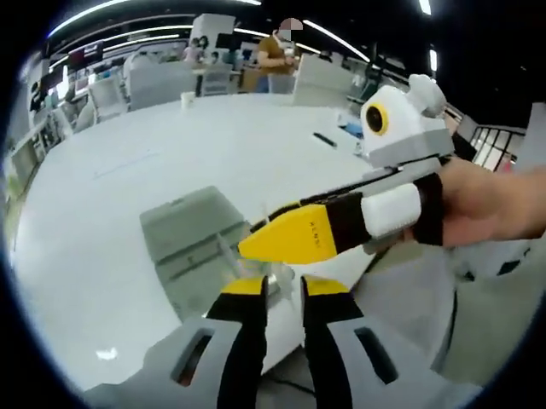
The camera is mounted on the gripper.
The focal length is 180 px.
> The spot at pixel (363, 275) or the spot at pixel (289, 220), which one's closer? Answer in a sentence.
Between the spot at pixel (363, 275) and the spot at pixel (289, 220), the nearer to the camera turns out to be the spot at pixel (289, 220).
> What's the additional depth of the spot at pixel (212, 139) compared with the spot at pixel (385, 242) in inches? Answer in a sentence.
The depth of the spot at pixel (212, 139) exceeds that of the spot at pixel (385, 242) by 17.1in.
> How long would a straight line from the spot at pixel (212, 139) to the spot at pixel (172, 271) be in inches? Answer in a sentence.
The spot at pixel (172, 271) lies at a distance from the spot at pixel (212, 139) of about 17.5in.
> So is the spot at pixel (172, 271) further from the camera than 4in, would you say?
Yes
> What's the z-distance of the spot at pixel (279, 93) from the camera in inches? Answer in a sentence.
The distance between the camera and the spot at pixel (279, 93) comes out to 54.0in.
> Please verify whether the lens is less than 5in from the spot at pixel (155, 325).
No
> how far between the spot at pixel (363, 275) and the spot at pixel (289, 220)
I need it in inches. Answer in a sentence.
The spot at pixel (363, 275) and the spot at pixel (289, 220) sit about 11.7in from each other.
